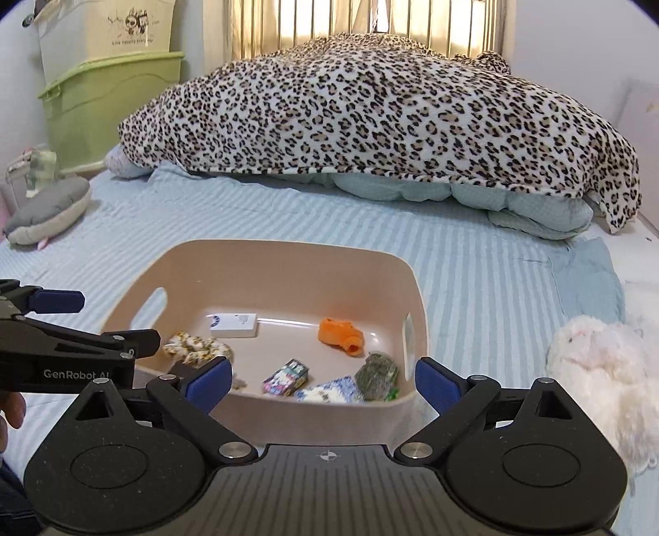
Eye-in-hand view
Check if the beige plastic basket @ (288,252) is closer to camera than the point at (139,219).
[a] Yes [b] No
a
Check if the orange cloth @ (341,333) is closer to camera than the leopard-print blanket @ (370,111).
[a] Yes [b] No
a
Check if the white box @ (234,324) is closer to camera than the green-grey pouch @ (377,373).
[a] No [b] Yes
a
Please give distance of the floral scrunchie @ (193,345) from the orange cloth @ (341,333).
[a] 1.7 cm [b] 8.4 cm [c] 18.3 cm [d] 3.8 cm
c
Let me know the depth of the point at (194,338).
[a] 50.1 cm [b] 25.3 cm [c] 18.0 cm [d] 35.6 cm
d
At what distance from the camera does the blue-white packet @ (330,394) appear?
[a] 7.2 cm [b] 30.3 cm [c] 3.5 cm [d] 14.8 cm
b
